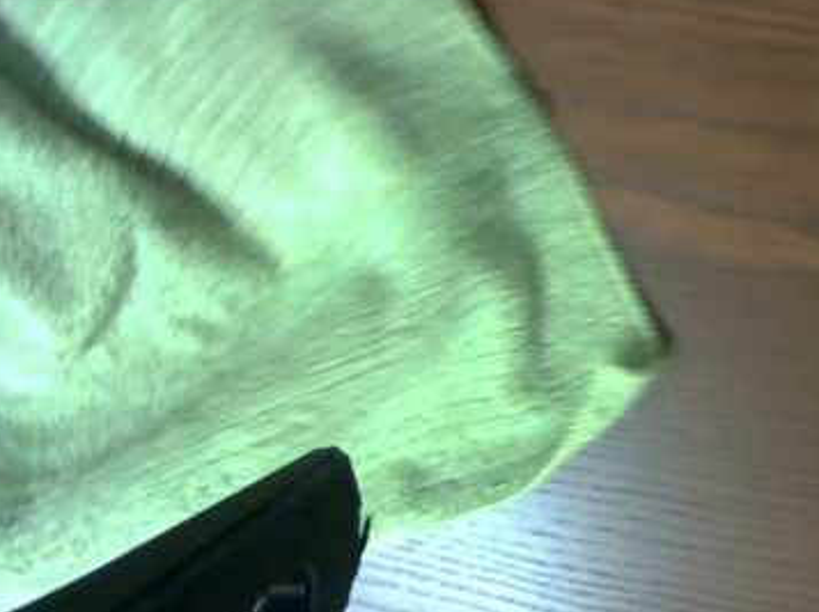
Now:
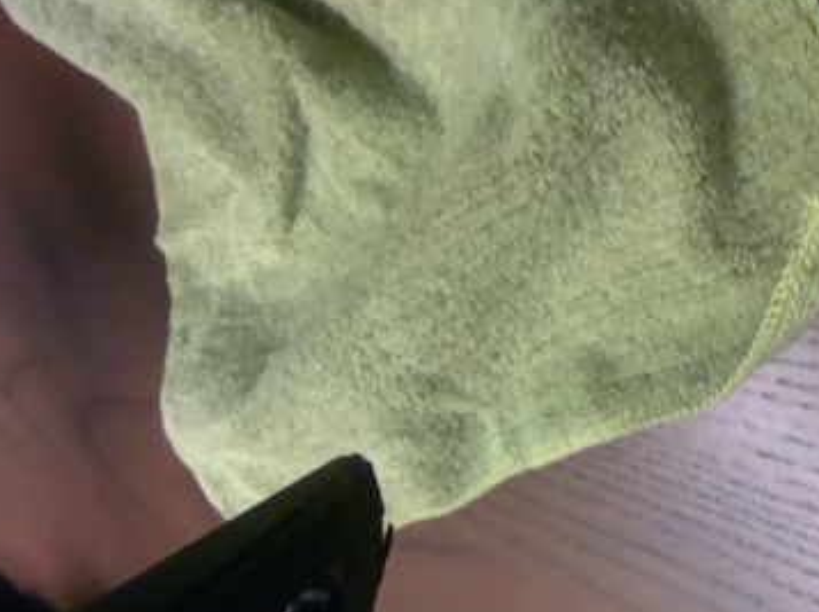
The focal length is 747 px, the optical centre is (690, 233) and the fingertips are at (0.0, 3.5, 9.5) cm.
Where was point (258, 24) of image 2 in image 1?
[104, 180]
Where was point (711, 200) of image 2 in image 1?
[525, 360]
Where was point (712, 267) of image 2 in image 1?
[520, 403]
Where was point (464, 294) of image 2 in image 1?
[322, 425]
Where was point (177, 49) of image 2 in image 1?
out of view
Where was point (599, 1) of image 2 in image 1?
[468, 229]
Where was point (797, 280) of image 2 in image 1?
[586, 417]
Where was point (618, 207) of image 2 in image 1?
[450, 360]
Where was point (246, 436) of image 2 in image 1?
[6, 570]
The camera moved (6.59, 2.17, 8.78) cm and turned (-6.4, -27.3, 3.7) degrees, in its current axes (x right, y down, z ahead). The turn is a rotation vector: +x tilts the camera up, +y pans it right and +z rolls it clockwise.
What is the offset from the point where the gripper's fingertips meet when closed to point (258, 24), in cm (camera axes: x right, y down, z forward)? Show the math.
Match in image 1: (104, 180)
Lens distortion: small
Corrected for the turn = (104, 180) rotated by (6.4, 27.3, -3.7) degrees = (540, 134)
Disparity in x = 540 - 258 = 282 px
Pixels from centre = 540 - 690 = -150 px
Depth = (focal length * move right - pixels from centre * move ahead) / disparity = (747 * 6.59 - (-150) * 8.78) / 282 = (4922.73 - (-1317)) / 282 = 6239.73 / 282 = 22.1 cm
Right of the camera ≈ -12.9 cm
Down from the camera ≈ -6.3 cm
Offset = (right, down, depth) - fingertips = (-12.9, -6.3, 22.1) - (0.0, 3.5, 9.5) = (-12.9, -9.8, 12.6) cm
Between the fingers? no
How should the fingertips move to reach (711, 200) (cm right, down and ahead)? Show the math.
Match in image 1: (525, 360)
Lens distortion: small
Corrected for the turn = (525, 360) rotated by (6.4, 27.3, -3.7) degrees = (894, 274)
Disparity in x = 894 - 711 = 183 px
Pixels from centre = 894 - 690 = 204 px
Depth = (focal length * move right - pixels from centre * move ahead) / disparity = (747 * 6.59 - 204 * 8.78) / 183 = (4922.73 - 1791.12) / 183 = 3131.61 / 183 = 17.1 cm
Right of the camera = (x - centre x) * depth / focal length = (711 - 690) * 17.1 / 747 = 0.5 cm
Down from the camera = (y - centre y) * depth / focal length = (200 - 233) * 17.1 / 747 = -0.8 cm
Offset = (right, down, depth) - fingertips = (0.5, -0.8, 17.1) - (0.0, 3.5, 9.5) = (0.5, -4.3, 7.6) cm
Between the fingers? no
